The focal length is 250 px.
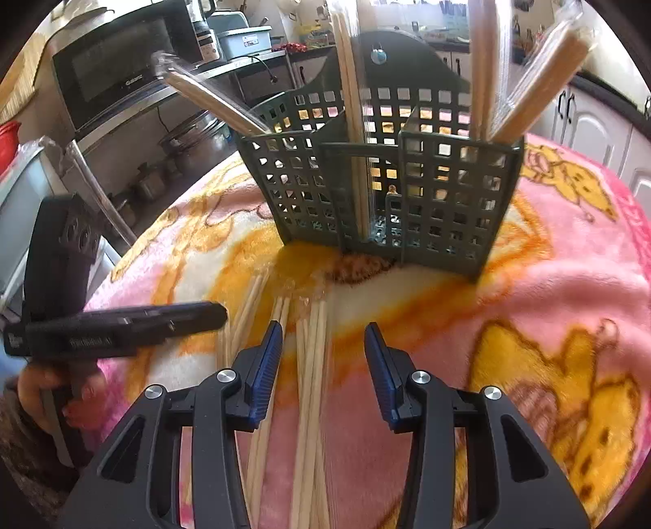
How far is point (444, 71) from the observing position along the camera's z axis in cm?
11.4

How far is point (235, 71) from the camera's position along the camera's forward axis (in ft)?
3.541

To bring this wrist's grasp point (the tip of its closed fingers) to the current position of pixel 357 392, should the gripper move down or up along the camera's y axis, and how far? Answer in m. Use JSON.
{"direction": "down", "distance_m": 0.037}

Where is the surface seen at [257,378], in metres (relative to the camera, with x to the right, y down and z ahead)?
(-0.023, 0.040, 0.081)

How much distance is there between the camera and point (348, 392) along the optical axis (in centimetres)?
13.4

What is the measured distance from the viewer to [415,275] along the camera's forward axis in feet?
0.571

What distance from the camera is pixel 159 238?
0.305m

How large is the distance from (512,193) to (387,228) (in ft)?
0.291

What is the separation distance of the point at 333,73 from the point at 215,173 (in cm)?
32.1

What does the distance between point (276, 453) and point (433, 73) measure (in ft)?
0.862

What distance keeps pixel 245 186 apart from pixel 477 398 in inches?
12.55

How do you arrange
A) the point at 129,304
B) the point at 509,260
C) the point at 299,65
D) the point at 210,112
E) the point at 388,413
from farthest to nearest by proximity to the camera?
1. the point at 299,65
2. the point at 129,304
3. the point at 509,260
4. the point at 210,112
5. the point at 388,413

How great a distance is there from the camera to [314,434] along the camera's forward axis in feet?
0.396

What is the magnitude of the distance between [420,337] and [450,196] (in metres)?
0.087

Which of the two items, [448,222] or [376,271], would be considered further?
[376,271]

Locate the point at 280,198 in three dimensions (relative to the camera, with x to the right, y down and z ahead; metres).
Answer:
(-0.034, -0.054, 0.190)

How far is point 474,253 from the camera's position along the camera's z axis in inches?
5.61

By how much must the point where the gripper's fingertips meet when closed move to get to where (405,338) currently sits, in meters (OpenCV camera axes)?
(0.050, 0.008, 0.018)

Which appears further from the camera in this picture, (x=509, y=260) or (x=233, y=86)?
(x=233, y=86)

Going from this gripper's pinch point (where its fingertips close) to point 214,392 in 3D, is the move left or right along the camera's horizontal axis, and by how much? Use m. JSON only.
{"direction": "left", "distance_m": 0.036}

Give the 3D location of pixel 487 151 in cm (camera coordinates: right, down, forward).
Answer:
(7.8, -5.5, 9.0)

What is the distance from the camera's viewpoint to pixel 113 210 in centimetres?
42.7

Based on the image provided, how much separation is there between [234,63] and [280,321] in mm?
999

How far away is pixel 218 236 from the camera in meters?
0.264

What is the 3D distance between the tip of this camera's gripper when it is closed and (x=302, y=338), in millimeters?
38

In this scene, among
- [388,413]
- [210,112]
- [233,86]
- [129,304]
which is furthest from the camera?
[233,86]

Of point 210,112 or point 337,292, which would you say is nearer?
point 210,112
